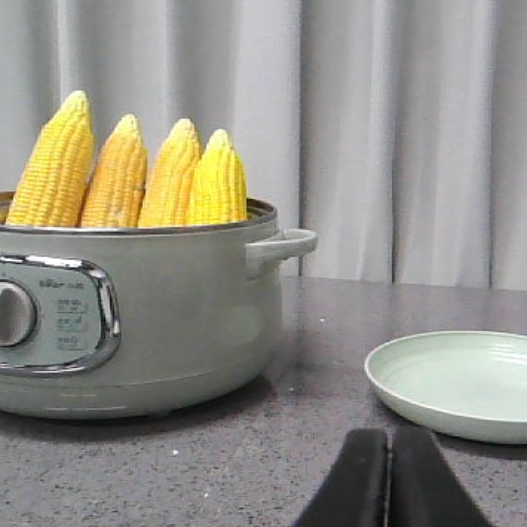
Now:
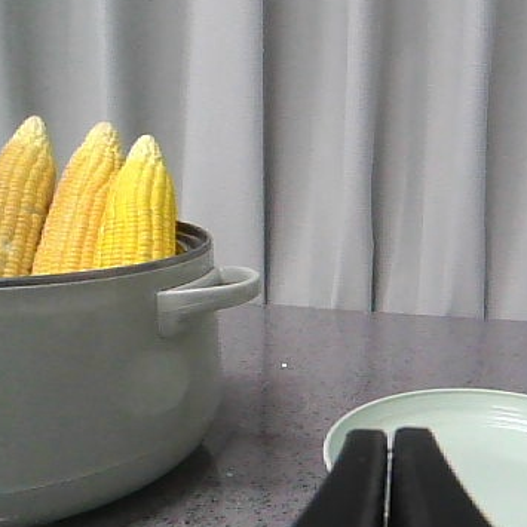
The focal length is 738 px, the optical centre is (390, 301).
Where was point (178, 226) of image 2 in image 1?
[247, 201]
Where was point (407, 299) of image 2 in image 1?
[422, 271]
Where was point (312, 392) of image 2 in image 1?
[347, 338]
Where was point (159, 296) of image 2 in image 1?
[247, 246]
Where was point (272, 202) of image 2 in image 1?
[306, 188]
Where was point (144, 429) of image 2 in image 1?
[235, 345]
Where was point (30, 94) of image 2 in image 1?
[99, 95]
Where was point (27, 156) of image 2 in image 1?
[128, 145]
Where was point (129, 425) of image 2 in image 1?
[226, 340]
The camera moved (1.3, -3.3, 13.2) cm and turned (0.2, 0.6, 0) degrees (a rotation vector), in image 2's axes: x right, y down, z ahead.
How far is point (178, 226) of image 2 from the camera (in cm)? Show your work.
Match in image 1: (247, 201)
Lens distortion: small
With the camera's turn undone = (247, 201) rotated by (-0.2, -0.6, 0) degrees = (239, 203)
Disparity in x = 239 - 178 = 61 px
Pixels from centre = 239 - 390 = -151 px
Depth = (focal length · move right - pixels from centre · move ahead) / disparity = (738 · 1.3 - (-151) · 13.2) / 61 = (959.4 - (-1993.2)) / 61 = 2952.6 / 61 = 48.4 cm
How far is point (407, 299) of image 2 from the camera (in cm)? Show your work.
Match in image 1: (422, 271)
Lens distortion: small
With the camera's turn undone = (422, 271) rotated by (-0.2, -0.6, 0) degrees = (414, 274)
Disparity in y = 274 - 299 = -25 px
Pixels from centre = 274 - 301 = -27 px
Depth = (focal length · move down - pixels from centre · move ahead) / disparity = (738 · (-3.3) - (-27) · 13.2) / (-25) = (-2435.4 - (-356.4)) / (-25) = -2079 / (-25) = 83.2 cm
